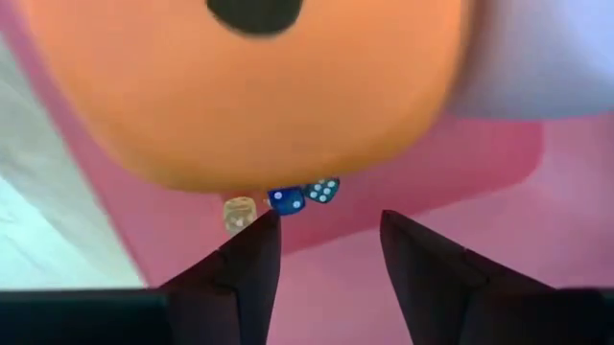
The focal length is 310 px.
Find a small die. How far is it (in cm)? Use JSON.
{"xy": [286, 197], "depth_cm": 12.6}
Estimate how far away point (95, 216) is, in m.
0.139
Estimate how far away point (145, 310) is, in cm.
3.5
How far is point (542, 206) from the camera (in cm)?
17.4
